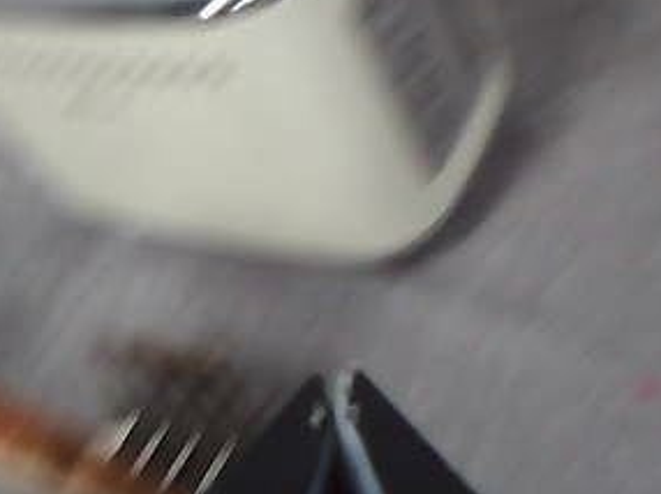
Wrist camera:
**Question:** At what distance from the camera does point (648,105) appear, in metres?
**Answer:** 0.502 metres.

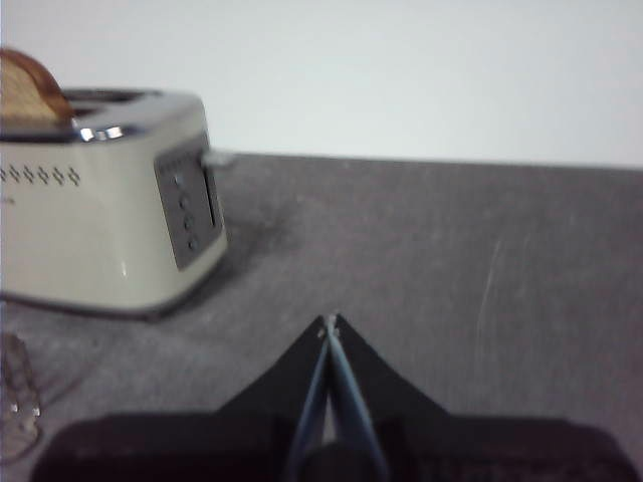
**Question:** At what distance from the camera does point (523,460) appear, in metres?
**Answer:** 0.053 metres.

